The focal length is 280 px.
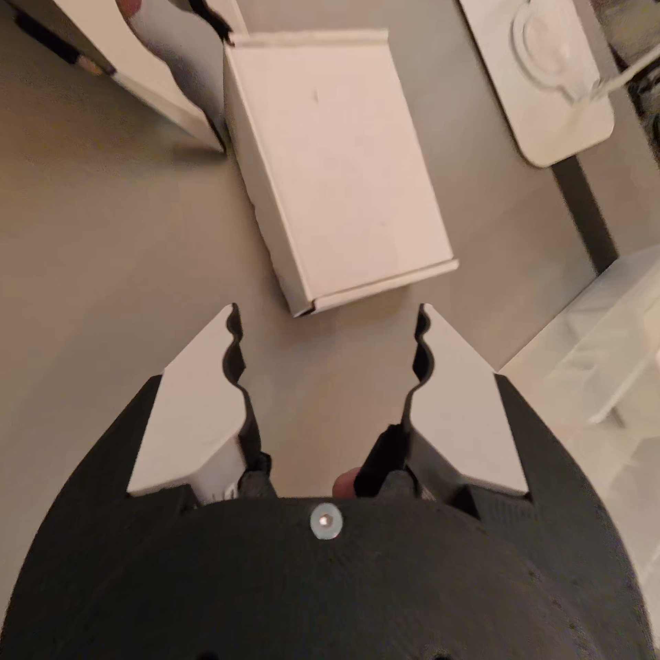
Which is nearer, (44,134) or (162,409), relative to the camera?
(162,409)

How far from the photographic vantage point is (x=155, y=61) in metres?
0.147

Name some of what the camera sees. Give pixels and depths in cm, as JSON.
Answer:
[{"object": "translucent plastic bin", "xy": [607, 375], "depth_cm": 17.9}]

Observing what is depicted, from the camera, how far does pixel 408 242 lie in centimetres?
17.9

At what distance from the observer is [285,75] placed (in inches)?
6.30

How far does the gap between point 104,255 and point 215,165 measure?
0.095 meters

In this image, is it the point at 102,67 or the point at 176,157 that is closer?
the point at 102,67

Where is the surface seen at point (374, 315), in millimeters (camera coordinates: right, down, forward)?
(37, -12, 227)

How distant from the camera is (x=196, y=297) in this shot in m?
0.188

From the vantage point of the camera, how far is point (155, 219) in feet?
0.599

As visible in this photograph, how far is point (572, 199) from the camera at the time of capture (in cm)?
30.4

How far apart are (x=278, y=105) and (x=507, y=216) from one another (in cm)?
23.7

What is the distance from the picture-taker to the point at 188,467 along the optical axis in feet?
0.202

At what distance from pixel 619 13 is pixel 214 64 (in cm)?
282.4

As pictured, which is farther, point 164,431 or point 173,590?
point 164,431

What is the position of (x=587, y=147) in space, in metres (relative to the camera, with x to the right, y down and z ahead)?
(0.294, -0.208, 0.316)

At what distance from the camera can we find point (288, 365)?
0.669 ft

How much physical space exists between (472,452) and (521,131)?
35.4cm
